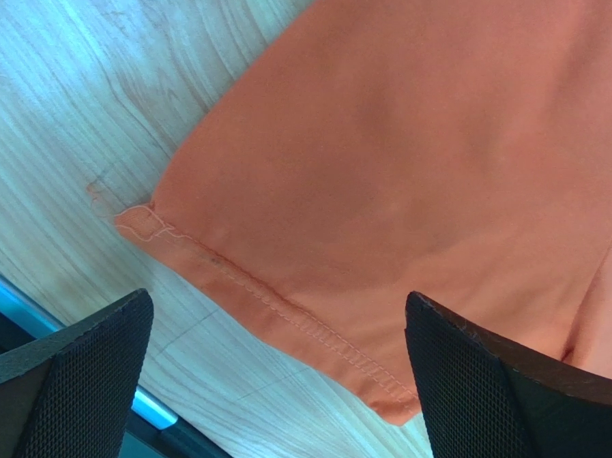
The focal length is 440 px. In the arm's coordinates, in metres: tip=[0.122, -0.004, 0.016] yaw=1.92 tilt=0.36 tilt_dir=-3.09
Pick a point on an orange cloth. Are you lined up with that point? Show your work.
Orange cloth: pixel (451, 149)
Spot straight below the gripper: (273, 277)
Offset right in the picture: about 0.055 m
Offset up in the picture: about 0.047 m
Picture right, in the arm's axes = (cos(yaw), sin(yaw)) = (cos(1.92), sin(1.92)) = (-0.342, 0.940)
Picture up, in the arm's axes = (-sin(yaw), cos(yaw)) = (-0.940, -0.342)
Move = offset right * picture right + offset up * picture up = 0.055 * (-0.342, 0.940) + 0.047 * (-0.940, -0.342) = (-0.063, 0.036) m
Goal = tip + move = (0.122, -0.004) + (-0.063, 0.036) = (0.059, 0.032) m
Distance to move = sqrt((-0.063)^2 + 0.036^2) = 0.073 m
Lined up (within 0.02 m)? 0.073 >= 0.02, so no
